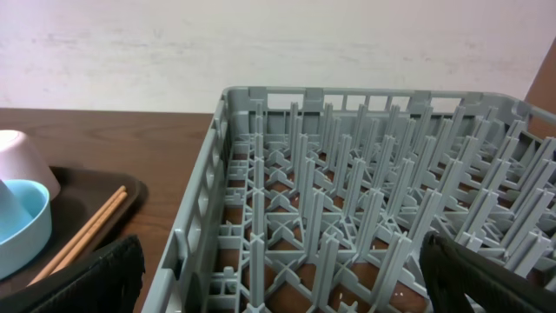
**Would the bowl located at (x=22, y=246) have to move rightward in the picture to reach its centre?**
yes

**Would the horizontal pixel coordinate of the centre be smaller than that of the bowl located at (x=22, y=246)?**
no

